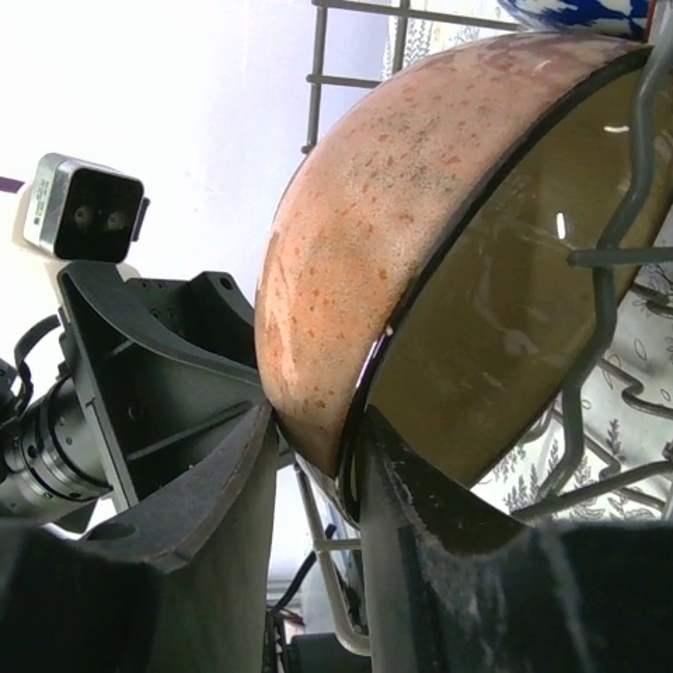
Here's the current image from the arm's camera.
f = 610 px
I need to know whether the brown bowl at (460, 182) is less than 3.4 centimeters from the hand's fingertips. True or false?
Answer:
False
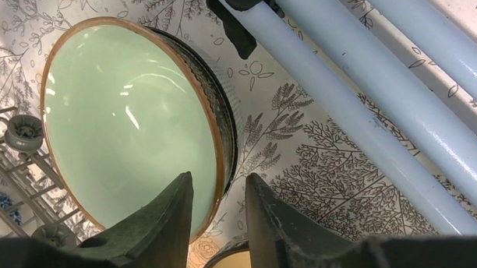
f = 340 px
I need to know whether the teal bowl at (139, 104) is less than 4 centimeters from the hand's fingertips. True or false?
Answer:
False
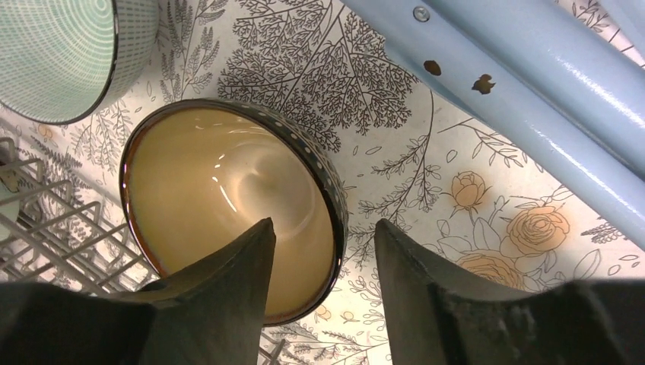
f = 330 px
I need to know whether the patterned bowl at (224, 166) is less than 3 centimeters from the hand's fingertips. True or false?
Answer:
False
